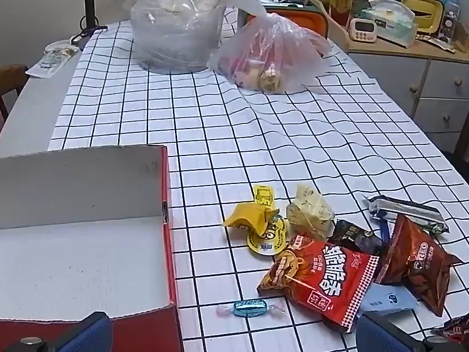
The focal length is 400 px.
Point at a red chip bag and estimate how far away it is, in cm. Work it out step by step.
Pixel: (328, 278)
Edge pixels: (279, 254), (363, 295)
Span in pixels = sqrt((363 - 279)**2 + (295 - 254)**2) = 93 px
Real span ~ 10.1 cm
Depth = focal length * real span / span in pixels = 400 * 10.1 / 93 = 43.4 cm
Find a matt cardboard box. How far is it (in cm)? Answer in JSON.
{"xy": [27, 244], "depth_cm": 44.7}
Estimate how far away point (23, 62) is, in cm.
102.2
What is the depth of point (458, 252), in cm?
47.3
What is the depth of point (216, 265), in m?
0.446
